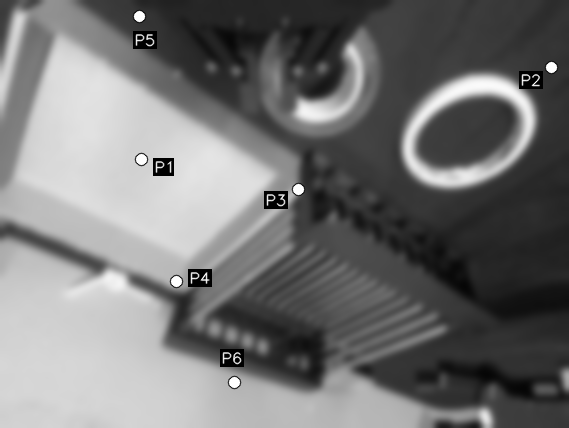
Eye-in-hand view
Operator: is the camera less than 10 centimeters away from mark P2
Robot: No.
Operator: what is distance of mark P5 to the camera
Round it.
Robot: About 22 centimeters.
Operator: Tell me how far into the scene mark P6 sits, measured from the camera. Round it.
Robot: About 50 centimeters.
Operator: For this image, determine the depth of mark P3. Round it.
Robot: About 27 centimeters.
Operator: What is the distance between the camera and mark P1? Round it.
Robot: About 31 centimeters.
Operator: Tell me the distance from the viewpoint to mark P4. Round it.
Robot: About 38 centimeters.
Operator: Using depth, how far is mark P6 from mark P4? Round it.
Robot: About 21 centimeters.
